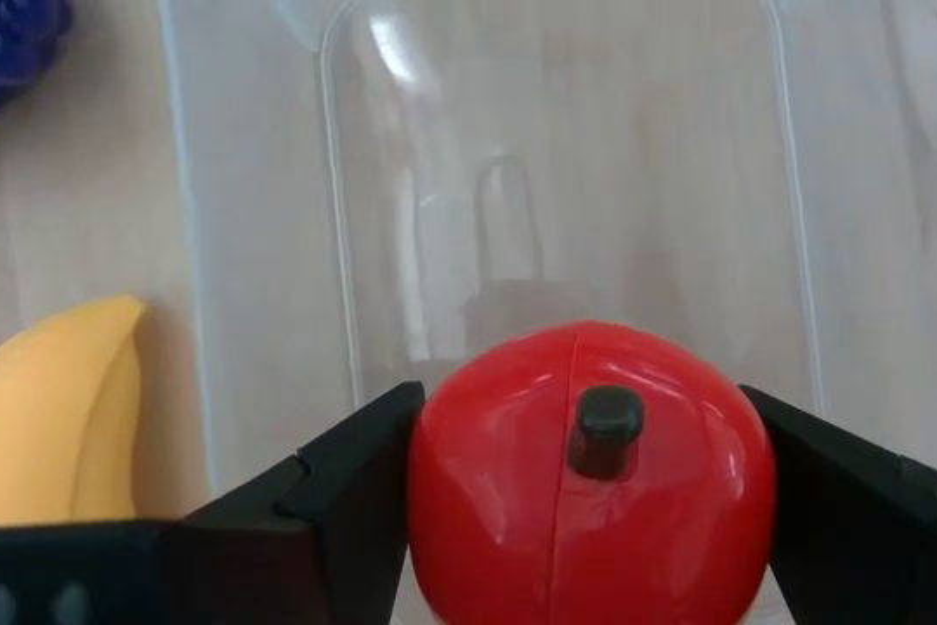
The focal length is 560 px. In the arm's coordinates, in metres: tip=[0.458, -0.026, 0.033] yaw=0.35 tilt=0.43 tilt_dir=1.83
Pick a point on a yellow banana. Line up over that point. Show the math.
Yellow banana: at (58, 381)
Where the gripper would land: (587, 415)
Gap right in the picture ≈ -0.106 m
Gap up in the picture ≈ 0.008 m
Picture right, in the arm's axes = (cos(yaw), sin(yaw)) = (cos(0.35), sin(0.35)) = (0.939, 0.343)
Picture up, in the arm's axes = (-sin(yaw), cos(yaw)) = (-0.343, 0.939)
Move = gap right × picture right + gap up × picture up = -0.106 × (0.939, 0.343) + 0.008 × (-0.343, 0.939) = (-0.102, -0.029) m
Target = tip + move = (0.458, -0.026) + (-0.102, -0.029) = (0.356, -0.055) m
Distance to move = √((-0.102)² + (-0.029)²) = 0.106 m
Lined up before moving (within 0.02 m)? 0.106 ≥ 0.02, so no
